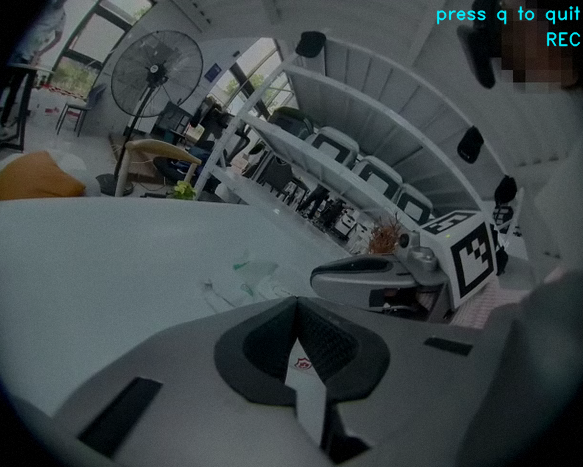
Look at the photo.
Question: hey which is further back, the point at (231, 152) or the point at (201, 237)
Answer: That would be the point at (231, 152).

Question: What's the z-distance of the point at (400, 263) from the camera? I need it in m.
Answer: Roughly 0.136 m.

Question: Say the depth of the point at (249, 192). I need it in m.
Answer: 0.767 m, roughly.

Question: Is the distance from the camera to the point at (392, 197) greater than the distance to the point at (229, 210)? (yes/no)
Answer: Yes.

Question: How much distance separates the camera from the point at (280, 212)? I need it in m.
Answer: I'd say 0.812 m.

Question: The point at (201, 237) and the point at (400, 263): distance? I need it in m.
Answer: ~0.284 m

